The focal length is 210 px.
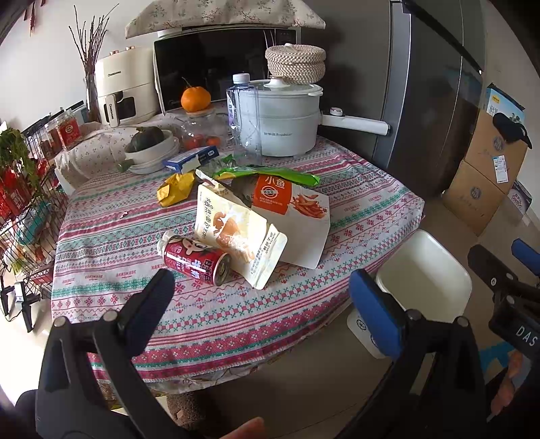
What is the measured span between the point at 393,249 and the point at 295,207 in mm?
196

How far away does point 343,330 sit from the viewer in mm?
475

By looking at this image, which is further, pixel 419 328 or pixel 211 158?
pixel 211 158

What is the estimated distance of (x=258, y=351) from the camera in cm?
21.9

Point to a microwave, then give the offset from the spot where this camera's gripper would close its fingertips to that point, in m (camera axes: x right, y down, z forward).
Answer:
(216,64), offset (-0.133, -0.478, 0.367)

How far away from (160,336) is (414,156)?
82.9 centimetres

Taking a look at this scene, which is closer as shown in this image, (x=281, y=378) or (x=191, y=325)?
(x=191, y=325)

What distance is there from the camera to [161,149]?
1.556ft

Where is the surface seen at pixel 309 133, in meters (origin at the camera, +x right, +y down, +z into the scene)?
(0.121, -0.199, 0.485)

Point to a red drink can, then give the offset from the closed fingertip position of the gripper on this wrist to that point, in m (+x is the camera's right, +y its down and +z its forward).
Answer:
(197, 262), offset (-0.079, 0.027, 0.117)

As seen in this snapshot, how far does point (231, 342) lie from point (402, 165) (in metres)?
0.69

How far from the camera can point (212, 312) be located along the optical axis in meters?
0.24

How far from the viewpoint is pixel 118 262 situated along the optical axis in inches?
11.52

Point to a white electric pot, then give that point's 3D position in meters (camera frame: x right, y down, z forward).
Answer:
[287,118], at (0.059, -0.211, 0.432)

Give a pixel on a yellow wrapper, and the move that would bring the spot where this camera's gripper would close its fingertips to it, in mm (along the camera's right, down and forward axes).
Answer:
[176, 189], offset (-166, -79, 250)

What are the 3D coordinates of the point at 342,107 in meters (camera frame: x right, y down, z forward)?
(0.303, -0.391, 0.661)

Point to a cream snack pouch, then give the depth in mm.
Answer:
(236,233), 277 mm

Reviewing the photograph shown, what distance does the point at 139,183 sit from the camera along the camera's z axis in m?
0.47

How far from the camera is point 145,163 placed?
18.31 inches

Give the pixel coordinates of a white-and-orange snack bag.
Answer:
(290, 209)

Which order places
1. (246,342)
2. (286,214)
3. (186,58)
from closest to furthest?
(246,342) < (286,214) < (186,58)

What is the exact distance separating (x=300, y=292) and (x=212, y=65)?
62.8cm

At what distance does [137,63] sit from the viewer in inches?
18.41
